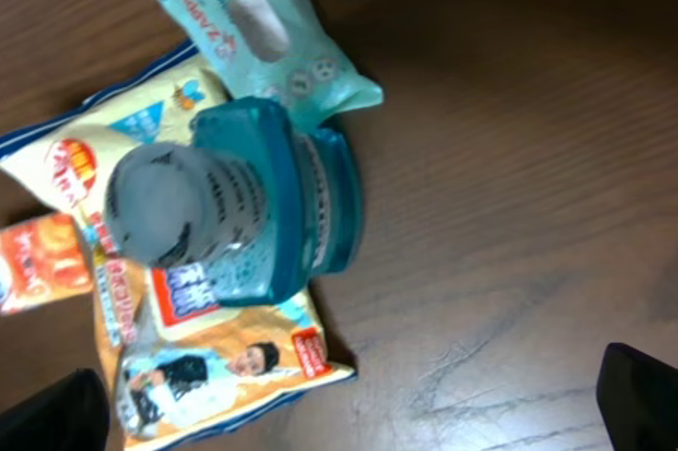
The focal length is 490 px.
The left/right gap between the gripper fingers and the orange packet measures 19 centimetres left.
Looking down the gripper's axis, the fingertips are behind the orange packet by 19 centimetres.
